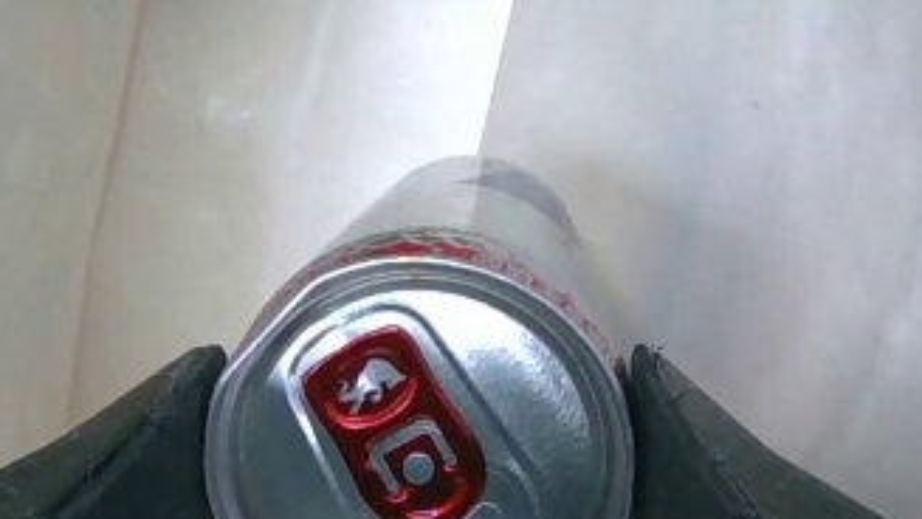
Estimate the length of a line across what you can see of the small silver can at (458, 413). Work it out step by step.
Actual size: about 5.0 cm
Endpoints: (210, 490), (617, 364)
Apparent size = sqrt((617 - 210)^2 + (490 - 364)^2) = 426 px
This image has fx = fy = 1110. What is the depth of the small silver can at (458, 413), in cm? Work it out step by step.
Depth = focal length * actual size / apparent size = 1110 * 5.0 / 426 = 13.0 cm
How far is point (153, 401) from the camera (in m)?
0.12
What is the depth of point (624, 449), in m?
0.13
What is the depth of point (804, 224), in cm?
17.6
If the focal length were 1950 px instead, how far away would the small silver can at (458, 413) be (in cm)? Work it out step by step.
Depth = focal length * actual size / apparent size = 1950 * 5.0 / 426 = 22.9 cm
